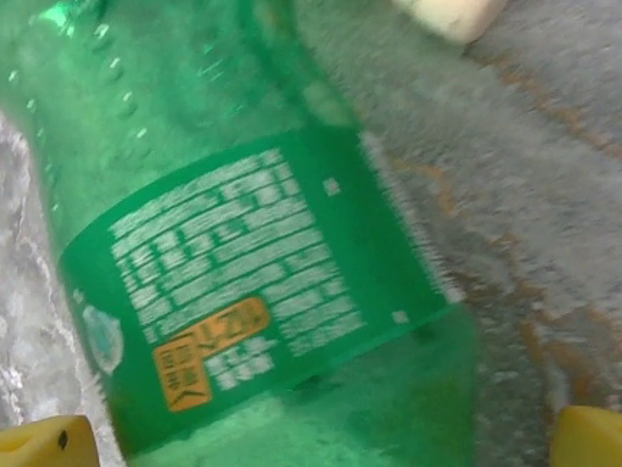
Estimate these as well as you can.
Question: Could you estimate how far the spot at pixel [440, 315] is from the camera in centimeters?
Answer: roughly 7.8 cm

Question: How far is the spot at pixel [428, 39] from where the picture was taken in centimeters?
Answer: roughly 12.7 cm

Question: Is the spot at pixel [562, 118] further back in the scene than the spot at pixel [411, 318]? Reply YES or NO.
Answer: YES

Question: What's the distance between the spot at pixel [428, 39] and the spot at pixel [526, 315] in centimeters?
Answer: roughly 6.5 cm

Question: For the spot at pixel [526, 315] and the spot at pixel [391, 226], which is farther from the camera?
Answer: the spot at pixel [526, 315]

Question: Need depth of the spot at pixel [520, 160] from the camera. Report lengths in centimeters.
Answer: roughly 12.0 cm

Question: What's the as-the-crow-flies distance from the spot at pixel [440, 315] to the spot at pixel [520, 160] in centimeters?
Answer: roughly 5.7 cm

